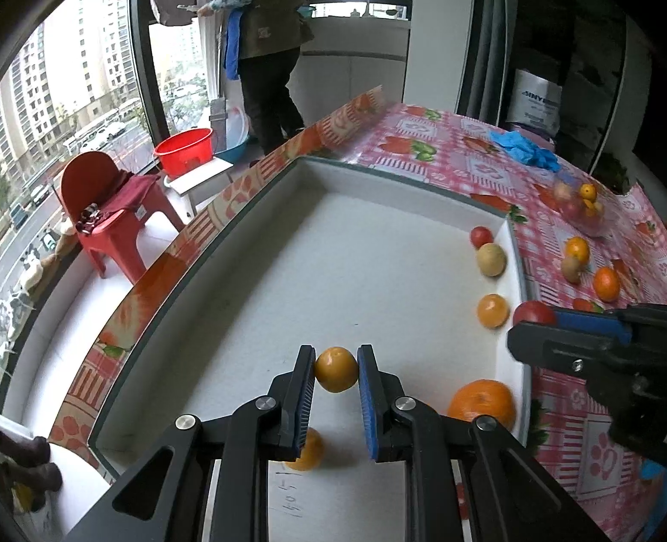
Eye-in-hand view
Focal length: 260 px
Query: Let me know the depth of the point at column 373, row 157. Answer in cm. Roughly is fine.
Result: The camera is separated from the point at column 373, row 157 by 32cm.
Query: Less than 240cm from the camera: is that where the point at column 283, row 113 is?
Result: Yep
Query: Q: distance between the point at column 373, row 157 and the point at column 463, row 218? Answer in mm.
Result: From the point at column 373, row 157 to the point at column 463, row 218 it is 160mm.
